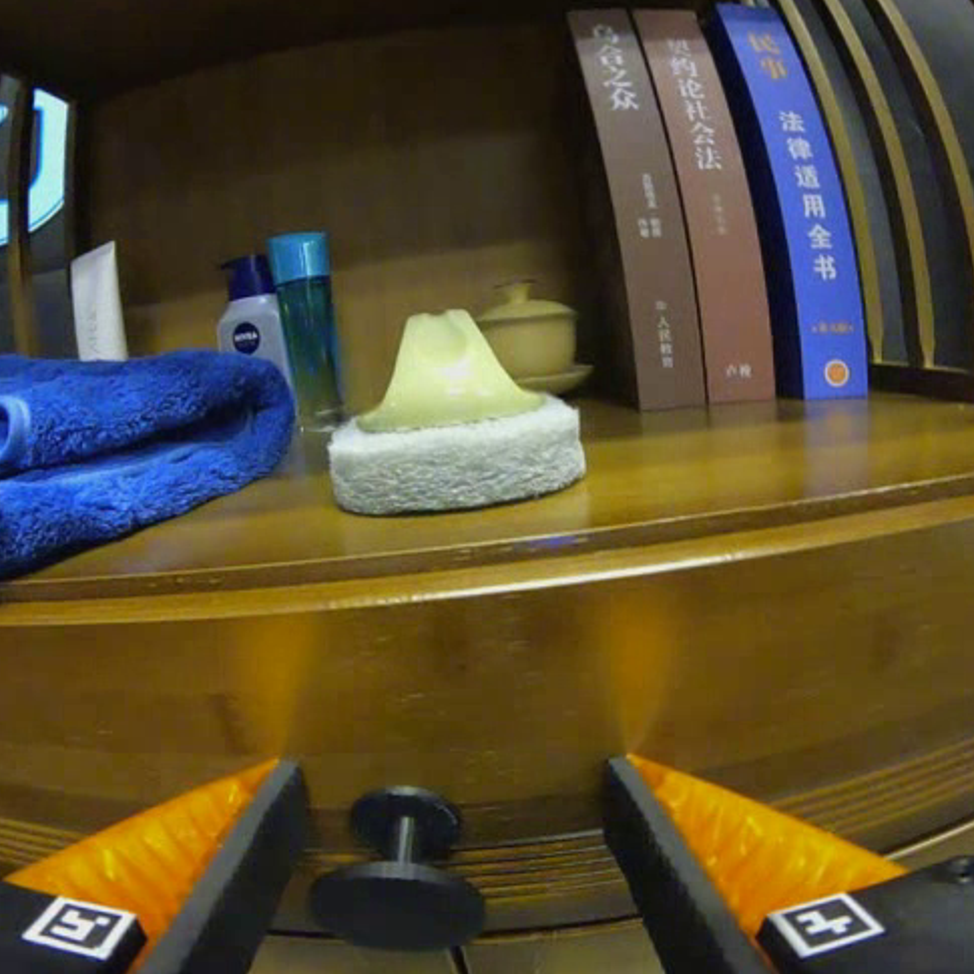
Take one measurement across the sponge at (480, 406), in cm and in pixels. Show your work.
Real size ~ 6.4 cm
Opposite edges: (341, 424), (559, 397)
Size in pixels = sqrt((559 - 341)**2 + (424 - 397)**2) = 220 px
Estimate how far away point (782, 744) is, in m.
0.135
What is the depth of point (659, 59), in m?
0.258
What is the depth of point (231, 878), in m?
0.092
